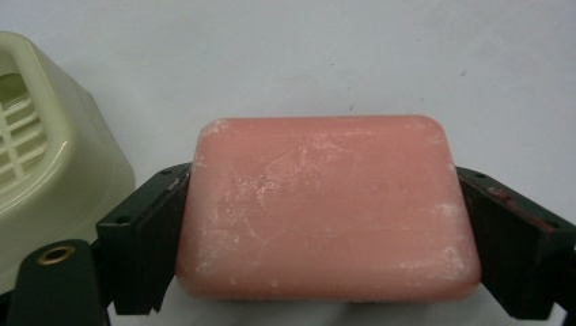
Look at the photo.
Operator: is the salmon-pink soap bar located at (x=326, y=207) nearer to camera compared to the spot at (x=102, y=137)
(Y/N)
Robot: Y
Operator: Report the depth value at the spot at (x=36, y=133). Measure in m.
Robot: Depth: 0.11 m.
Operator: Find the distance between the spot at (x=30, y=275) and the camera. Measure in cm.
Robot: Depth: 6 cm.
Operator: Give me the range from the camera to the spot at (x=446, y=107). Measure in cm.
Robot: About 12 cm.
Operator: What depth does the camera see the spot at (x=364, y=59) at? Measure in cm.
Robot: Around 14 cm.
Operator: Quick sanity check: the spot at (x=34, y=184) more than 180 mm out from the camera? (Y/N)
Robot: N
